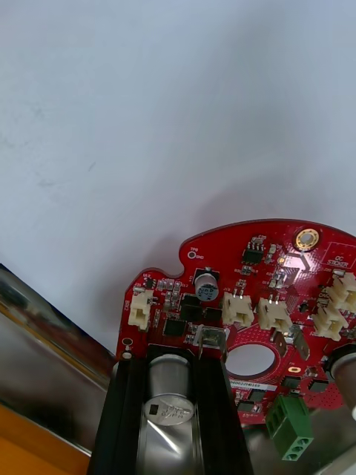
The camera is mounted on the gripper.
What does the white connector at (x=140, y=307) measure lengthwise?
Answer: 1.1 cm
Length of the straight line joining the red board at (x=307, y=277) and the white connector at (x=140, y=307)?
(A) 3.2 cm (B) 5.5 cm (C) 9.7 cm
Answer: B
